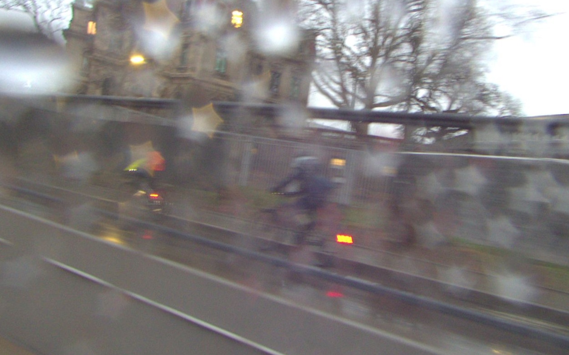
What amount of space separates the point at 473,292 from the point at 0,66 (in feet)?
73.8

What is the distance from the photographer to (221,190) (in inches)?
554

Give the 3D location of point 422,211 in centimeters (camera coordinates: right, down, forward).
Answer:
(299, 72, 955)

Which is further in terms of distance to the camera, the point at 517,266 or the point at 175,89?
the point at 175,89

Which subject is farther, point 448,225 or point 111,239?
point 448,225

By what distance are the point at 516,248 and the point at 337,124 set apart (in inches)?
607

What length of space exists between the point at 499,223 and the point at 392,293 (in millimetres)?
3007

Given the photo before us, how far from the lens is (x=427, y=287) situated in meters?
7.08

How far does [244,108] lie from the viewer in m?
32.7

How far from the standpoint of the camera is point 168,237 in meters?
3.02

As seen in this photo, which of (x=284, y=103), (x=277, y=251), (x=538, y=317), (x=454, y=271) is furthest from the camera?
(x=284, y=103)

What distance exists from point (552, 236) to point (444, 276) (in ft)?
10.8

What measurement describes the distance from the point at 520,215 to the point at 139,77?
1540 inches

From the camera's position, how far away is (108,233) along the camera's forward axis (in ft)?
11.3

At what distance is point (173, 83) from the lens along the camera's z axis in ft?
172

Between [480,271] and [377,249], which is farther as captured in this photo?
[377,249]

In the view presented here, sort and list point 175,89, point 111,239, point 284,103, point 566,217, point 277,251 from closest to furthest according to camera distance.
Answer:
point 111,239 → point 277,251 → point 566,217 → point 175,89 → point 284,103

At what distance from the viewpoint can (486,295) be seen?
660 cm

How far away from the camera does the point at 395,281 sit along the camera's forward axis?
7362mm

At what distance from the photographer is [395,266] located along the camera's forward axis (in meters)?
7.76

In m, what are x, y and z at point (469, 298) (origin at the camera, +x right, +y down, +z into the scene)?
(2.83, 1.78, 6.66)

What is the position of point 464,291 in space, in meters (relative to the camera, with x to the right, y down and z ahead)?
(2.81, 1.71, 6.81)

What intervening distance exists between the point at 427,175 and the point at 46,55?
36.8 m
